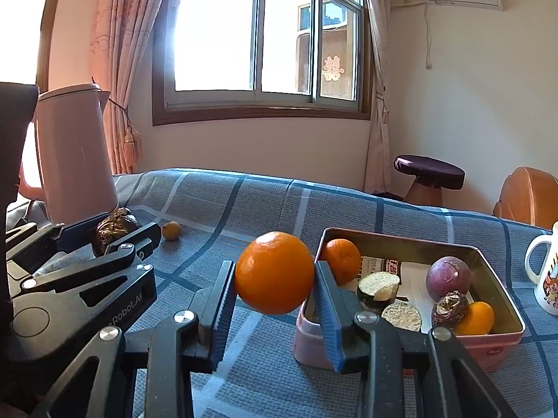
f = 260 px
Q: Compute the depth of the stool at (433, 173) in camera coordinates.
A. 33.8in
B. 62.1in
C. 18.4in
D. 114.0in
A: B
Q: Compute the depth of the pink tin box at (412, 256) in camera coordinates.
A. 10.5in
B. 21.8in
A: A
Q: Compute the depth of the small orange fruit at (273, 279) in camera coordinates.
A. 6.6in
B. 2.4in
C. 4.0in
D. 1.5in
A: C
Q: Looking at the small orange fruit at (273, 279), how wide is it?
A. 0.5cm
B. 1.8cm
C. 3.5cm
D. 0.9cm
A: C
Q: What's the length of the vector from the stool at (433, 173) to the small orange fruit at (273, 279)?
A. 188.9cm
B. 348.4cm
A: A
